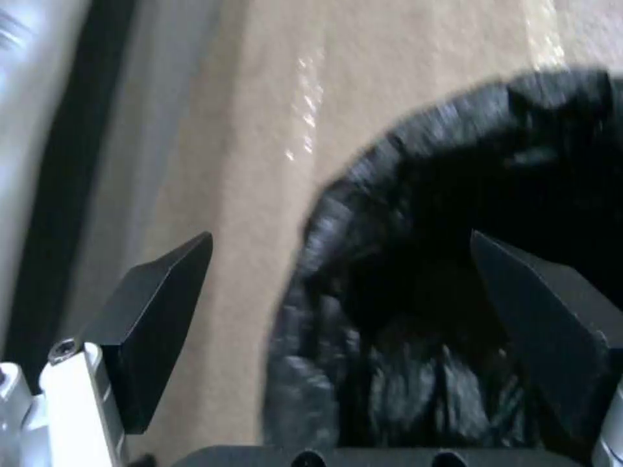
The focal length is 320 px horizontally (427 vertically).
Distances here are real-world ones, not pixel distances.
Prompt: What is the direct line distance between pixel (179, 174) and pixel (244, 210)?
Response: 12.8 centimeters.

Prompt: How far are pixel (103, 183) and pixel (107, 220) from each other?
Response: 4.0 centimeters.

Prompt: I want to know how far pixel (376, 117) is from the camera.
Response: 47.8 centimeters.

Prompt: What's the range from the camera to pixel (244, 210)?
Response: 48.0 centimeters.

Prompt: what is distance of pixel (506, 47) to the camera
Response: 47.0 centimeters.

